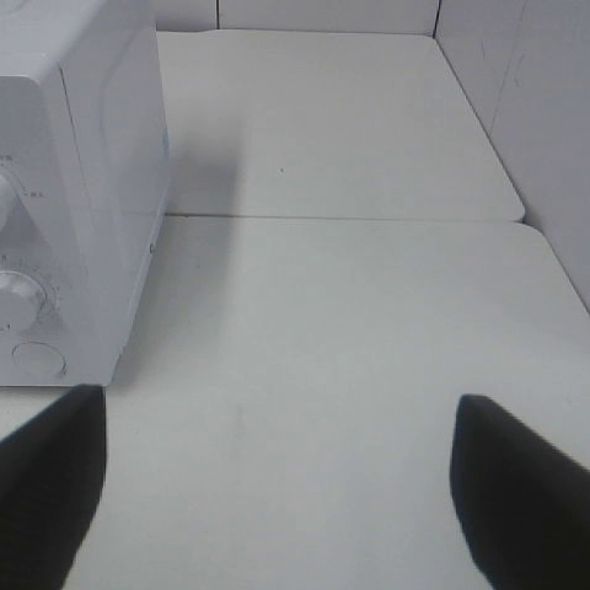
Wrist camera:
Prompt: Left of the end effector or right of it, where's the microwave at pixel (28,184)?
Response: Left

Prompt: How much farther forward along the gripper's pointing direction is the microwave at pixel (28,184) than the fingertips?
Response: 24.2 cm

